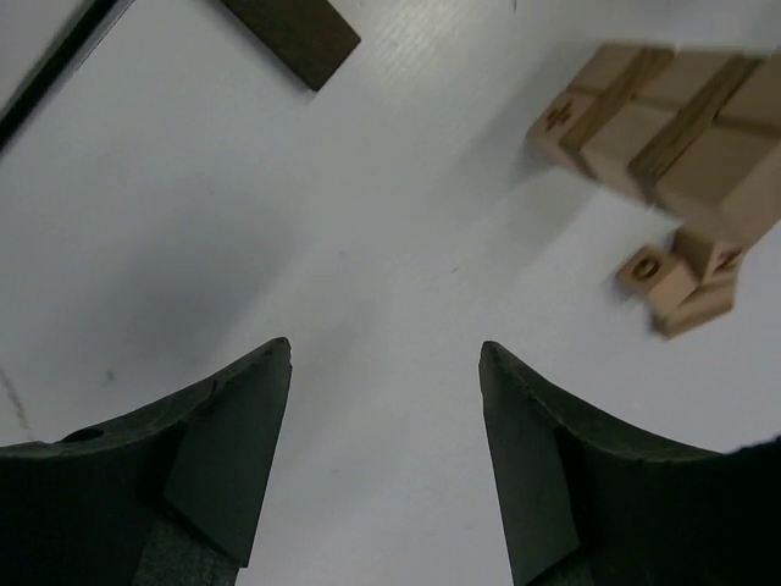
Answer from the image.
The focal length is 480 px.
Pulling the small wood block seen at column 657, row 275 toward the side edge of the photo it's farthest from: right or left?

left

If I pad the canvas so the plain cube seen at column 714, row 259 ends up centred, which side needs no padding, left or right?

left

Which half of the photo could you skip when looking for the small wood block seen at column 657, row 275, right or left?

left

